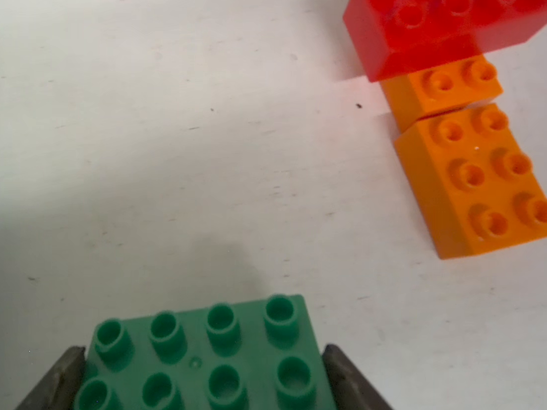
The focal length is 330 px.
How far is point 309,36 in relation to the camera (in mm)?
161

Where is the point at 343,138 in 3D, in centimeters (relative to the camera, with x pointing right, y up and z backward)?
(2.9, 2.8, -15.2)

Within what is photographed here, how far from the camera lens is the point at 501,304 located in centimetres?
14.6

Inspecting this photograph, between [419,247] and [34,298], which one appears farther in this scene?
[419,247]

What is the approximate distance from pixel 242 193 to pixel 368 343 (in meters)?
0.069

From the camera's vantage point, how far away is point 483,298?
0.478 ft

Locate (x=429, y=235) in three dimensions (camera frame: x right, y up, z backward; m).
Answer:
(0.059, -0.010, -0.148)

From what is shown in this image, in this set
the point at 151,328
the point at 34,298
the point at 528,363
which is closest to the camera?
the point at 151,328

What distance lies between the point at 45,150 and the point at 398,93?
0.155m

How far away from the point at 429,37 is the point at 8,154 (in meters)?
0.174

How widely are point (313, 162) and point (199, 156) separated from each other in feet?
0.160

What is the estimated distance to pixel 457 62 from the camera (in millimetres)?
145

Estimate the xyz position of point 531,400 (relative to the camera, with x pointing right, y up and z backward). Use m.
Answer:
(0.085, -0.061, -0.140)

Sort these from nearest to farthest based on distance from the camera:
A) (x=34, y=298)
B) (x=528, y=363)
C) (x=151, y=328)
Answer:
(x=151, y=328) → (x=34, y=298) → (x=528, y=363)

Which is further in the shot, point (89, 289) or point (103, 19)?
point (103, 19)

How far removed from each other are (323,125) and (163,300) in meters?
0.096

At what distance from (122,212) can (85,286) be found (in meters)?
0.030

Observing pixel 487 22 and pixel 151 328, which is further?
pixel 487 22

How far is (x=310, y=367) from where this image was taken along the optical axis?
77 mm

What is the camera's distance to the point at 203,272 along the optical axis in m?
0.131

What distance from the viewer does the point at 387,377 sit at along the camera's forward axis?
0.440 feet

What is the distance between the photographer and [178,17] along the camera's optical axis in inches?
6.06

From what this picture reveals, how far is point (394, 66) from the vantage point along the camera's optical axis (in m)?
0.133
